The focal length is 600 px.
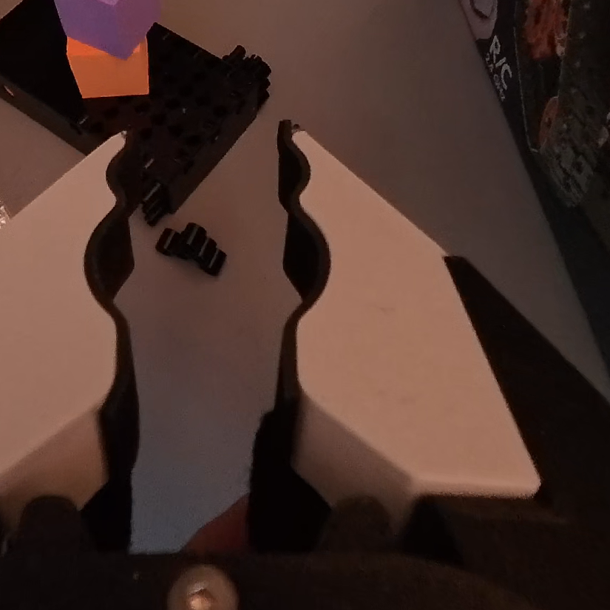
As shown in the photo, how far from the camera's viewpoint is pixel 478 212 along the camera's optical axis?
234mm

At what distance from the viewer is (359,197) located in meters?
0.108

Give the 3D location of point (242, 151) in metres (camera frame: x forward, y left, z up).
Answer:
(0.231, 0.026, 0.064)

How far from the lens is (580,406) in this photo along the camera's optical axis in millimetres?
81

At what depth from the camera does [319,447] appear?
0.077m

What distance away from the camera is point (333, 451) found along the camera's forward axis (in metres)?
0.076

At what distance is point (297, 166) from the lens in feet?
0.389

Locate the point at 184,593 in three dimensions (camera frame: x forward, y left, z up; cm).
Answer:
(5.5, 1.1, -2.4)

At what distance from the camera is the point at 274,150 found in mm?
233

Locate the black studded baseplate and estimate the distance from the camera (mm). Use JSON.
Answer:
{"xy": [176, 112], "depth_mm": 206}

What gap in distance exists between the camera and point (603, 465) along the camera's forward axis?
0.075m
